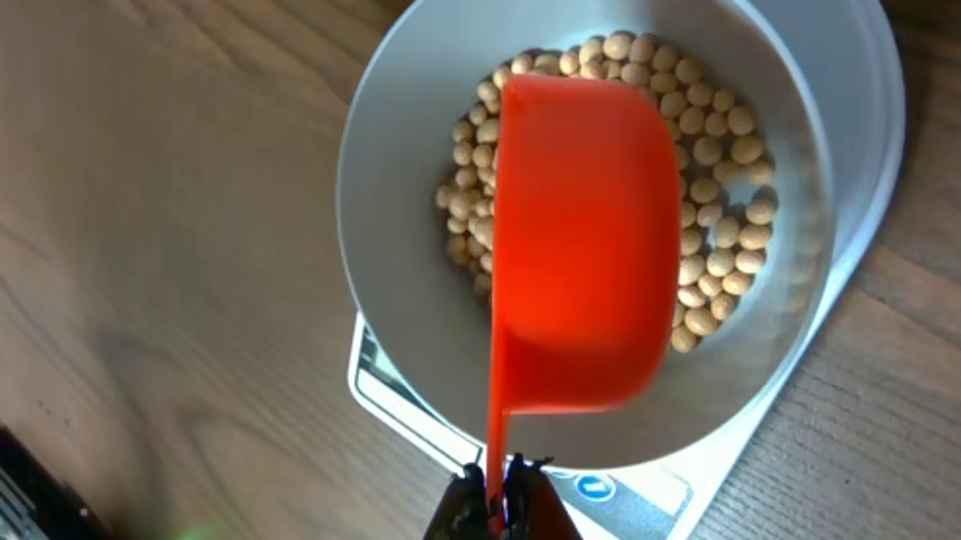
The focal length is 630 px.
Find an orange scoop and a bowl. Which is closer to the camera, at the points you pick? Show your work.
Orange scoop: pixel (588, 200), depth ≈ 10.1 cm
Bowl: pixel (522, 0), depth ≈ 15.0 cm
Comparison: 10.1 < 15.0
Answer: orange scoop
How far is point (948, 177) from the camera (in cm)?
16.7
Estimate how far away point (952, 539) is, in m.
0.18
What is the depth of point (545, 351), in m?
0.10
